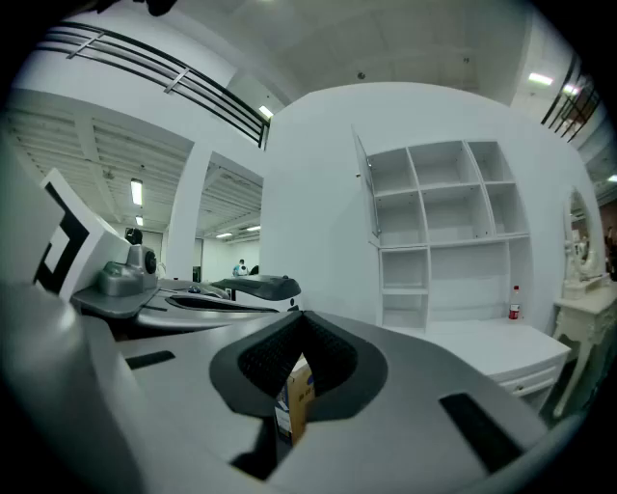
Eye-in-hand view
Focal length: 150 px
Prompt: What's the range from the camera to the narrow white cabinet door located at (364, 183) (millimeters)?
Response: 609

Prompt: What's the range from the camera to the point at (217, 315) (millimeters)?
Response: 87

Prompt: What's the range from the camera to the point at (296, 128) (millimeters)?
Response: 1683

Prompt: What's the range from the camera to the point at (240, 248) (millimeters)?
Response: 5289

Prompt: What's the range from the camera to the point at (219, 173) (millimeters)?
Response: 1772

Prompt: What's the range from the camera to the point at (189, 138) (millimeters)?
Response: 1025

